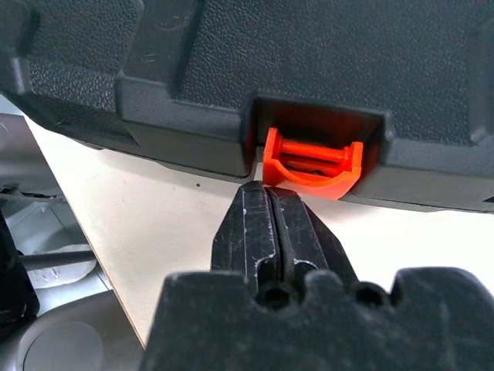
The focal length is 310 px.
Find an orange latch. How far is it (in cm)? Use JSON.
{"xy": [316, 170], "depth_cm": 8.5}
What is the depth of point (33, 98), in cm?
8.7
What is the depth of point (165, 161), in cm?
11.2
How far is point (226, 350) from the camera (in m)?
0.039
